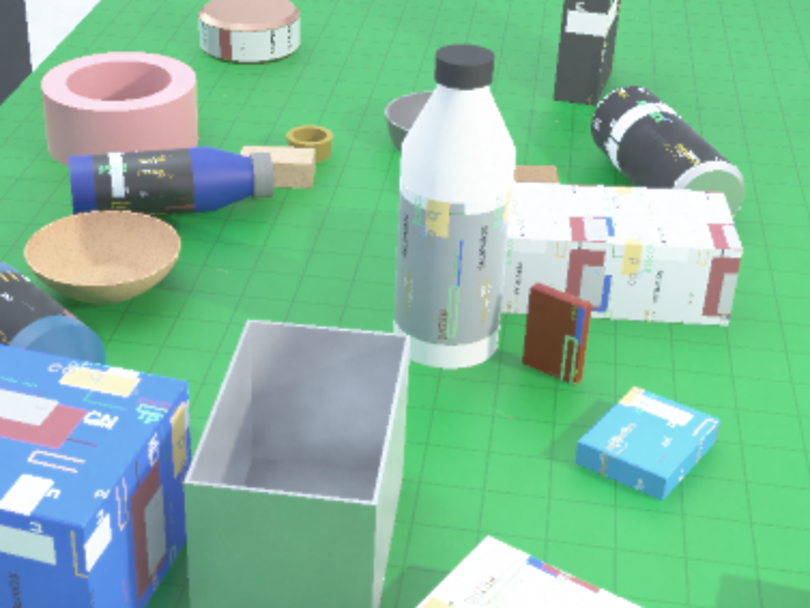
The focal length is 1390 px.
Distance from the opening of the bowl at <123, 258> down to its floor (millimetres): 26mm
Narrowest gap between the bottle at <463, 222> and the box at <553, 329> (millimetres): 18mm
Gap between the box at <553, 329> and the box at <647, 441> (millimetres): 33mm
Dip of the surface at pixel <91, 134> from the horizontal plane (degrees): 90°
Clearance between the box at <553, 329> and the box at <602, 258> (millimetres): 47mm
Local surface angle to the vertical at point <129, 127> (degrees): 0°
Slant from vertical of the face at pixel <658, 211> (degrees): 90°
